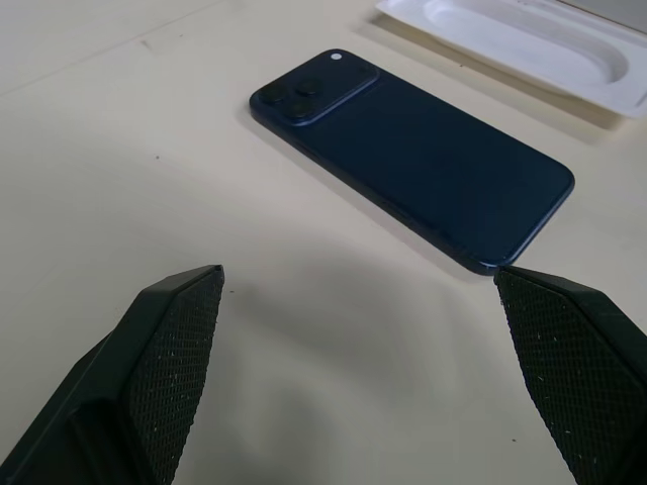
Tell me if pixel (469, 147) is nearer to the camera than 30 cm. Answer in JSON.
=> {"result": true}
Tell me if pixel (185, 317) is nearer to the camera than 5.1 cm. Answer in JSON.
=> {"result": false}
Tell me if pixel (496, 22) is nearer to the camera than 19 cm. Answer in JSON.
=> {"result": false}
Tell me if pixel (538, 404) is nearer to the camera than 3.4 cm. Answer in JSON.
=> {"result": false}
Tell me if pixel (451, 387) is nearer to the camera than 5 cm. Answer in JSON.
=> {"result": false}
